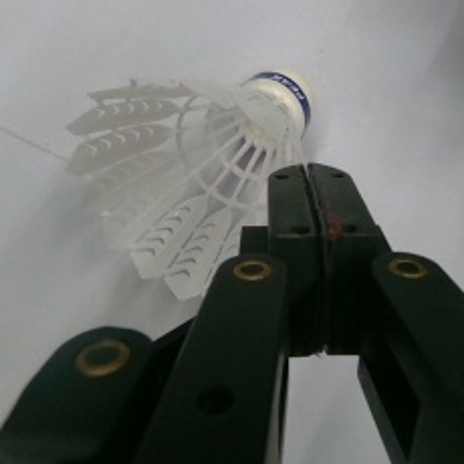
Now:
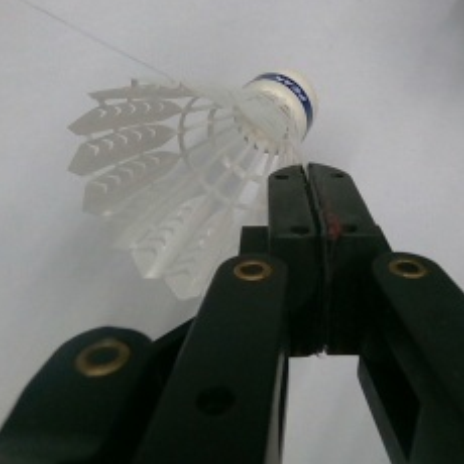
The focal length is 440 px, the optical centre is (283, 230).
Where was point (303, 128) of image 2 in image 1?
moved
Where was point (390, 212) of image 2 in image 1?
hidden
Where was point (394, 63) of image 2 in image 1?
[367, 134]
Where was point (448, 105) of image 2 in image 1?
[432, 186]
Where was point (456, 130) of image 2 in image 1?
[442, 217]
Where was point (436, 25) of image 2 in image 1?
[416, 83]
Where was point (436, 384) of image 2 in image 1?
on the gripper
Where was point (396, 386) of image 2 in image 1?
on the gripper
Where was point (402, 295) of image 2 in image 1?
on the gripper
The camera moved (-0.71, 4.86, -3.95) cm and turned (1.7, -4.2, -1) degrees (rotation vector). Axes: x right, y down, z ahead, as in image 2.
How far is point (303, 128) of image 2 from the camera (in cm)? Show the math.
In image 1: it moved, so can't triangulate
Depth by eye ≈ 15.2 cm
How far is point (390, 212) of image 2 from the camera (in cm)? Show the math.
In image 1: hidden, so can't triangulate
Depth by eye ≈ 19.1 cm
